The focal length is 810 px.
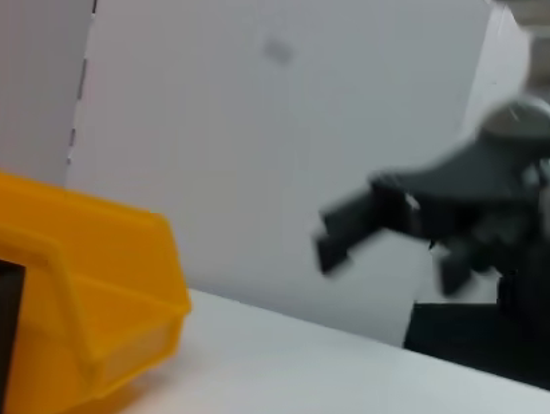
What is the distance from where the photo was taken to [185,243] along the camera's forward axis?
0.89 meters

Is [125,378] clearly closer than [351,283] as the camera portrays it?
Yes

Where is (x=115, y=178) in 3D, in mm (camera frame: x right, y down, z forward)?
(-170, -30, 886)

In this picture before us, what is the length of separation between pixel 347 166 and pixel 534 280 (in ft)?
5.02

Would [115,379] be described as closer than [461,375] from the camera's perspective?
Yes

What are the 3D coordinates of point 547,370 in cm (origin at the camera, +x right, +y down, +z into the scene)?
(61.6, 36.9, 181.0)

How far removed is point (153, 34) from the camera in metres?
0.86

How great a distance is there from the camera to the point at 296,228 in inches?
33.98

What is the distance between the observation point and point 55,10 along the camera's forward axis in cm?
80.1

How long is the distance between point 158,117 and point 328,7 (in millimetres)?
210

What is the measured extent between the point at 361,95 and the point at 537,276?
1547 millimetres

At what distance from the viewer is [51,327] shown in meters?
0.48

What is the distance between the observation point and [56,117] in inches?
33.51

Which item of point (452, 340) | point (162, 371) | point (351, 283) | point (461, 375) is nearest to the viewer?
point (162, 371)

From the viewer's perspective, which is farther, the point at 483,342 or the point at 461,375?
the point at 483,342

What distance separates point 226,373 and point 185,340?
2.69 inches

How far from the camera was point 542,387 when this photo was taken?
1.69 meters

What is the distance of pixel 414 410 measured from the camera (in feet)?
2.14

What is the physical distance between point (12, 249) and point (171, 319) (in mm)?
134

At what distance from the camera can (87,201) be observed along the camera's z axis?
610 mm

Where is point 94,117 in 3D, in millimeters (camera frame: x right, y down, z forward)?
(-190, -94, 879)

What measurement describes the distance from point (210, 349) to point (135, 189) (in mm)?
253

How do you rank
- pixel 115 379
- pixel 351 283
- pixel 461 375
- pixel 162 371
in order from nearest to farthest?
1. pixel 115 379
2. pixel 162 371
3. pixel 461 375
4. pixel 351 283
